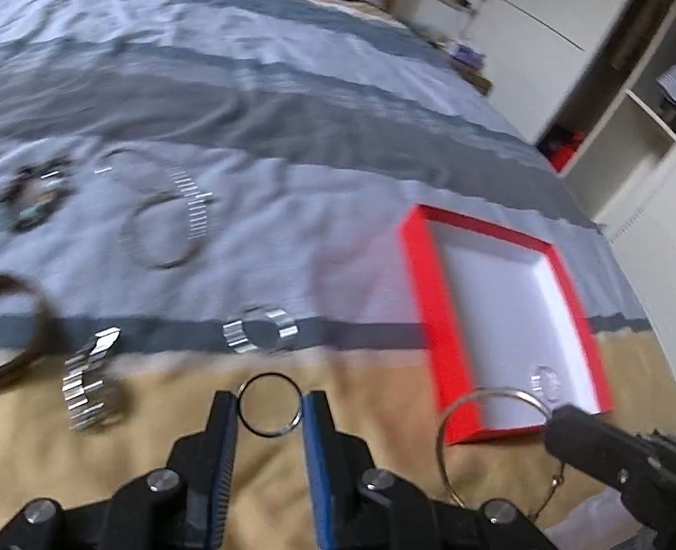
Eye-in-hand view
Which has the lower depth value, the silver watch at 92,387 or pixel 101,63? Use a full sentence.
Comparing the silver watch at 92,387 with pixel 101,63, the nearer to the camera is the silver watch at 92,387.

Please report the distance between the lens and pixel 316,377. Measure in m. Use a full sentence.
The depth of pixel 316,377 is 0.251 meters.

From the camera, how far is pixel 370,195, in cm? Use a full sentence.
In camera coordinates, pixel 370,195 has a depth of 40.7 centimeters.

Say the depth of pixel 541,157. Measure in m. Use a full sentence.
In this image, the depth of pixel 541,157 is roughly 0.796 meters.

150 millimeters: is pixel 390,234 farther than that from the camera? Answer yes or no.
yes

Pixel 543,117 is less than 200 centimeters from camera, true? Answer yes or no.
yes

